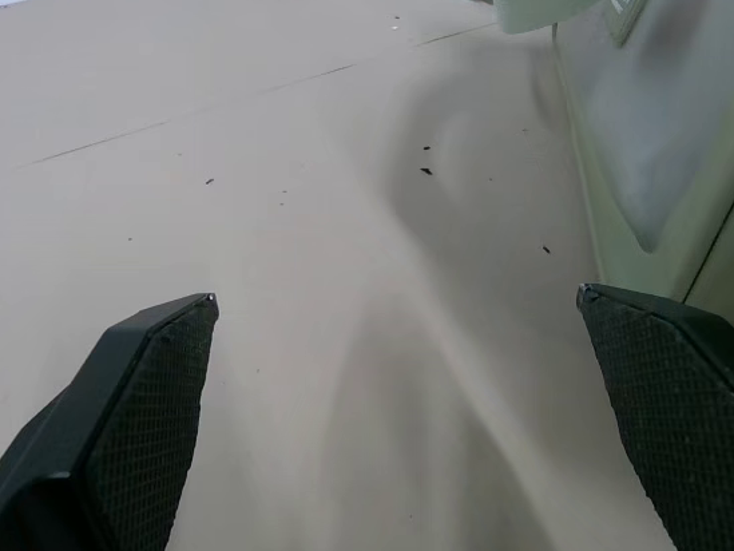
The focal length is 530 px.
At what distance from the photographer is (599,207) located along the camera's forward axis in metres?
0.17

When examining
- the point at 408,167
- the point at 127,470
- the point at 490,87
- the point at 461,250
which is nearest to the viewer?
the point at 127,470

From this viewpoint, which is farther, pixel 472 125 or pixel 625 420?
pixel 472 125

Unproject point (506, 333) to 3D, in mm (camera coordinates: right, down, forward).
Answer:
(40, 17, 155)

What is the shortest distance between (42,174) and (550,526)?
252 mm

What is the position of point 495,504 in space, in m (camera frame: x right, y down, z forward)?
(0.028, 0.051, 0.117)

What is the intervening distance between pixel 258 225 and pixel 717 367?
16.3 centimetres

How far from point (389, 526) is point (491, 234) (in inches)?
4.29

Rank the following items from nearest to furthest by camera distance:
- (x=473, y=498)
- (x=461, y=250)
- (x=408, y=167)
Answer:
1. (x=473, y=498)
2. (x=461, y=250)
3. (x=408, y=167)

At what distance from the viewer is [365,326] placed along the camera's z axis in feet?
0.53

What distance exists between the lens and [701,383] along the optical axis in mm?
67

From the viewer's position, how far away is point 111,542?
6.0cm

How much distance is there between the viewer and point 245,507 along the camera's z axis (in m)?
0.12

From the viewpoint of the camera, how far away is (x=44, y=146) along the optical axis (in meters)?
0.26

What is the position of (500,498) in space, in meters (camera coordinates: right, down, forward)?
(0.030, 0.050, 0.118)

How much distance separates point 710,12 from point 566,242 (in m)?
0.08

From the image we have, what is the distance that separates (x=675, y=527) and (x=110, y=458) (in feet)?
0.24

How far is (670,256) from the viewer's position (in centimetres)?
10.6

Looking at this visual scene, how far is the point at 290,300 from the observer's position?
170mm

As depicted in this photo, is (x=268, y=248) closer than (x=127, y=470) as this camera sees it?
No

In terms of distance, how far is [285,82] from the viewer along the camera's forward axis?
30.1 cm

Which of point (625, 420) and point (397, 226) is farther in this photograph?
point (397, 226)

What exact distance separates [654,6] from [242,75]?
234 millimetres
